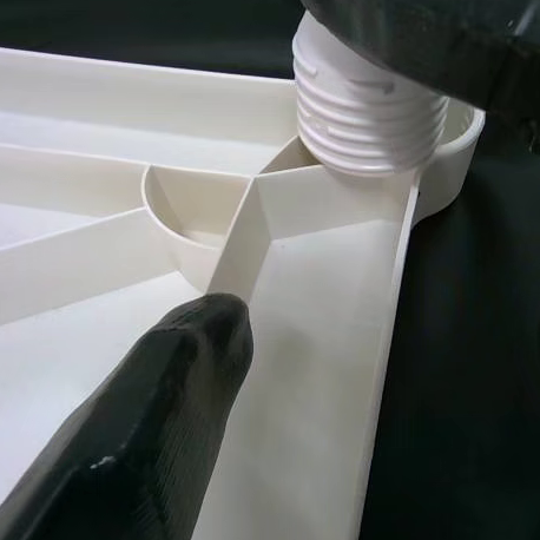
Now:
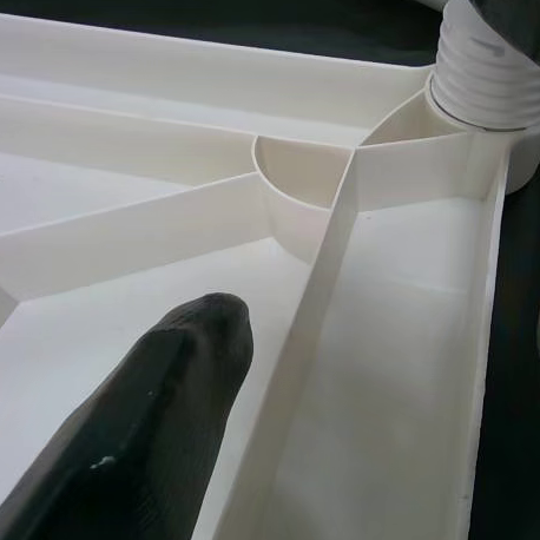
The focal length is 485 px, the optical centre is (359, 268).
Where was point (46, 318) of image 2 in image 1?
out of view
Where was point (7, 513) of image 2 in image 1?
on the gripper
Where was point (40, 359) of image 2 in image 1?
out of view
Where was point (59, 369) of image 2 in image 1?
out of view
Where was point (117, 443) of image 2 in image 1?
on the gripper
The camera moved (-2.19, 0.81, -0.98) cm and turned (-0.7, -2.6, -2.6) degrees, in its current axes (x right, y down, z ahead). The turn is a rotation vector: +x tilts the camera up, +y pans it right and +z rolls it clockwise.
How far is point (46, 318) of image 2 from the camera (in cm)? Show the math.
Same point in image 1: out of view, so can't triangulate
Depth by eye: about 18.6 cm
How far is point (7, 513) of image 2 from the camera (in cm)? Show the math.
Same point in image 1: it moves with the camera, so can't triangulate
Depth by eye: about 5.3 cm
